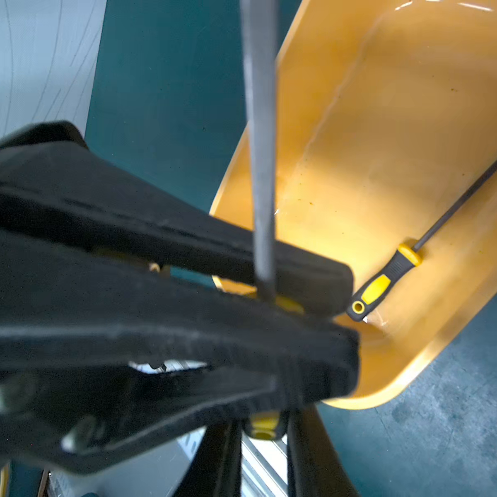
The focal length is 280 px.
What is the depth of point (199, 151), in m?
0.32
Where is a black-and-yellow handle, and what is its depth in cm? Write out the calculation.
Pixel: (405, 259)
Edges: (349, 315), (413, 250)
Size in pixels = sqrt((413 - 349)^2 + (315 - 250)^2) = 91 px
Actual size: about 6.3 cm
Distance = focal length * actual size / size in pixels = 280 * 6.3 / 91 = 19.4 cm
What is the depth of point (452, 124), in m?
0.18
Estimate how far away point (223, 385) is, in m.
0.06
